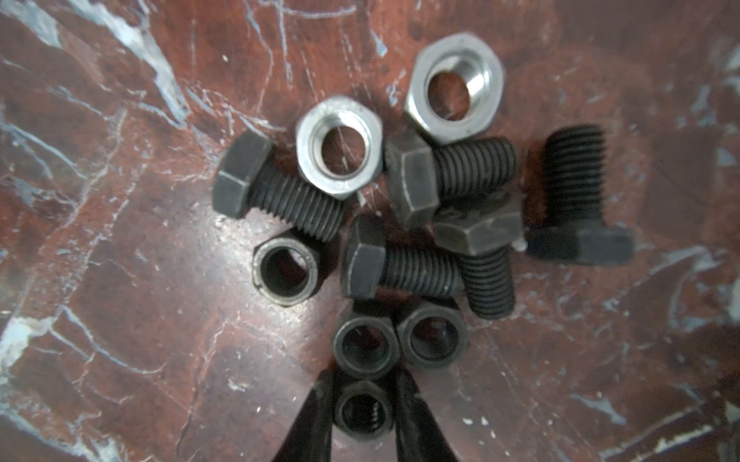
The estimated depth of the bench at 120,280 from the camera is ten centimetres.
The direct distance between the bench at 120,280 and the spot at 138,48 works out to eight centimetres.
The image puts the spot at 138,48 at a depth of eight centimetres.
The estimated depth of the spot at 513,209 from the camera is six centimetres.
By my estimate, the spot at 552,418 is ten centimetres from the camera.
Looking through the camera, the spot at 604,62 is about seven centimetres away.
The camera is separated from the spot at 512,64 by eight centimetres.
